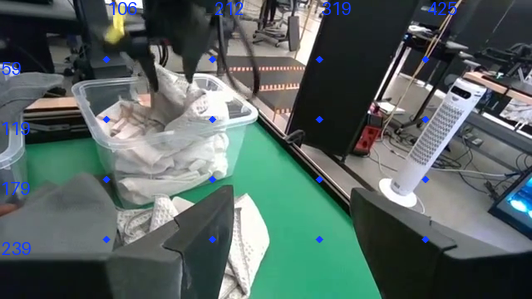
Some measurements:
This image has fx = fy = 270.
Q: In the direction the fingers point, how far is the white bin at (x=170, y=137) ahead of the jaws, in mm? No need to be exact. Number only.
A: 274
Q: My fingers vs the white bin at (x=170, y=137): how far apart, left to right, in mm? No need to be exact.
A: 155 to the left
